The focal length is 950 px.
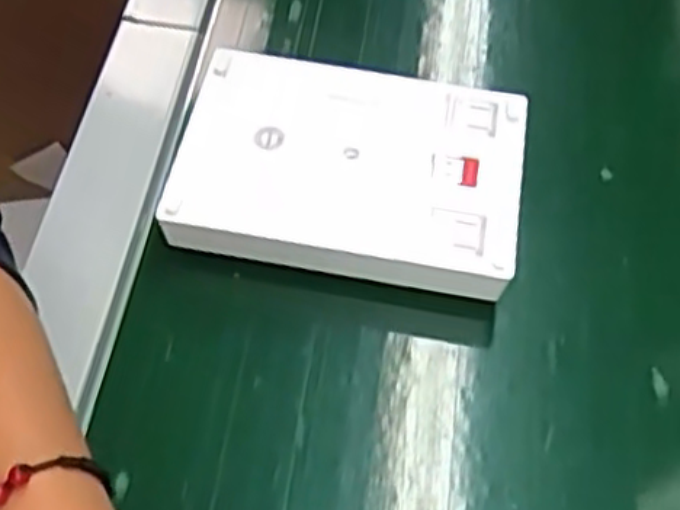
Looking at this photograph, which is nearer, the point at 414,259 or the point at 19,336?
the point at 19,336

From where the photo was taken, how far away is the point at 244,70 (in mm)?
427

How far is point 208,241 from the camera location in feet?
1.262

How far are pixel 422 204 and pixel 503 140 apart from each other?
4.8cm

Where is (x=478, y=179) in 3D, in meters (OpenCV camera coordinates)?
(0.058, -0.032, 0.394)

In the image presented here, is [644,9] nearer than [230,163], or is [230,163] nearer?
[230,163]

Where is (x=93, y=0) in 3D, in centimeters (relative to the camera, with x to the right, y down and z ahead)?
(-23.9, -24.7, 90.3)

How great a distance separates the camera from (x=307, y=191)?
1.282ft

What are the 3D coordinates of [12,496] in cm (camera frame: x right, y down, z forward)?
(-9.2, 6.7, 27.4)

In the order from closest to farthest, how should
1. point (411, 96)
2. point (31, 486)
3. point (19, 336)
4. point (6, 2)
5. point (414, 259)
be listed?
point (31, 486), point (19, 336), point (414, 259), point (411, 96), point (6, 2)

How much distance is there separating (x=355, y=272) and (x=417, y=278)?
25 mm

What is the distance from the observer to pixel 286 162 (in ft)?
1.316

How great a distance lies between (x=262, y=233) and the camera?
37.5 centimetres

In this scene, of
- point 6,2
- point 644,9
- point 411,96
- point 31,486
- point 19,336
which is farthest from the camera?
point 6,2

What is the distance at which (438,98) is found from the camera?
16.46 inches

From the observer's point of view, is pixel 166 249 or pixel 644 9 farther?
pixel 644 9

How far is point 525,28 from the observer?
3.163 ft

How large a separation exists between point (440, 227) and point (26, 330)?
163 mm

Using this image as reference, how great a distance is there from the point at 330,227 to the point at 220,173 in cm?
5.6

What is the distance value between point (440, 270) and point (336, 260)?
1.64 inches

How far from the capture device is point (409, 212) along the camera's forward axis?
0.387 m

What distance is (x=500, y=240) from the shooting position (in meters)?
0.378
